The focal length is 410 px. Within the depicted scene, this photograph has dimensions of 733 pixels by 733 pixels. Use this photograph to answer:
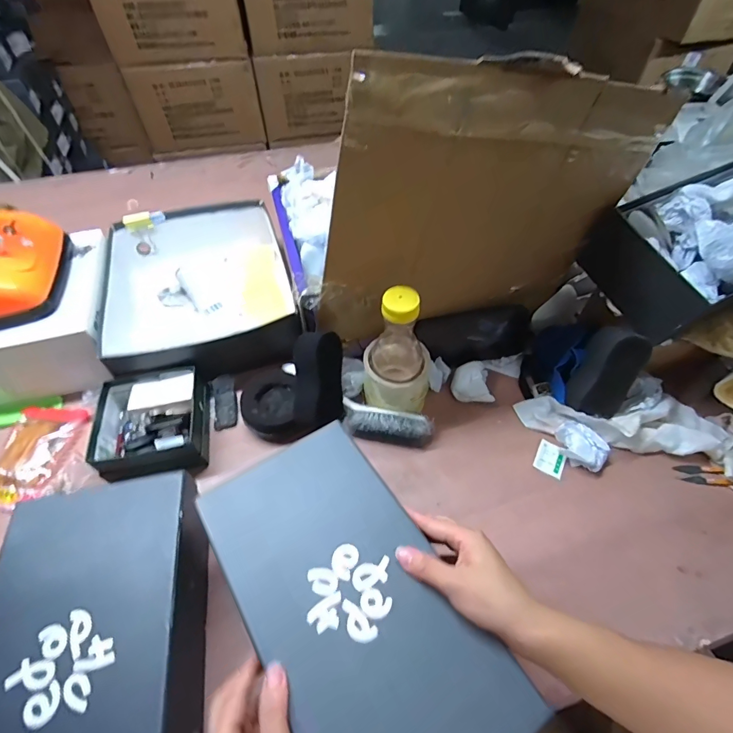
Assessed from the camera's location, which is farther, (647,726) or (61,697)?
(61,697)

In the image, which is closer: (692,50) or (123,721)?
(123,721)

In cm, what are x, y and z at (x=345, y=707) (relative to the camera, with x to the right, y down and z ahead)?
(-1.5, 24.3, 28.8)

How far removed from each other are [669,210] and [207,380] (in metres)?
0.62

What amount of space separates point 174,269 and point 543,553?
2.370ft

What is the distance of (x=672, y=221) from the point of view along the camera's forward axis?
463 mm

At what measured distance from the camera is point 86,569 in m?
0.37

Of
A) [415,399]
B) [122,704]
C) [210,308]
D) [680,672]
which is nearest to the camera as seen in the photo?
[680,672]

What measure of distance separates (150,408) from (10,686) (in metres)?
0.28

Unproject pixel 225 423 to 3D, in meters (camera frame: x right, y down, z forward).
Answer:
(-0.190, 0.077, 0.556)

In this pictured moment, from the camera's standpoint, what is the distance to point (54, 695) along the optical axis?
0.31 metres

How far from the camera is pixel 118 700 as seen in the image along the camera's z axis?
30.9 centimetres

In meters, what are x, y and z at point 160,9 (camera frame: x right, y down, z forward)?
(-0.729, -1.268, 1.480)

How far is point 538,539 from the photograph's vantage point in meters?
0.46

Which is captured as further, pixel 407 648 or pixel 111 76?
pixel 111 76

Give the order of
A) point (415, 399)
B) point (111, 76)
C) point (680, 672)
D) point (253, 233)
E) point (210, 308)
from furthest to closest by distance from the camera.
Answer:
point (111, 76)
point (253, 233)
point (210, 308)
point (415, 399)
point (680, 672)

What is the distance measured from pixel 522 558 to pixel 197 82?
6.567 ft

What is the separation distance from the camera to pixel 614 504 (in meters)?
0.48

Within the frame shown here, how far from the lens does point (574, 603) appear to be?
41.0 cm

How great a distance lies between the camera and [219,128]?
176.5 cm

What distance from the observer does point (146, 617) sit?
34.1 centimetres

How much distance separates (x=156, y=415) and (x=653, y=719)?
55.6 cm

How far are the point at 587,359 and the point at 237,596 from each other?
478 mm
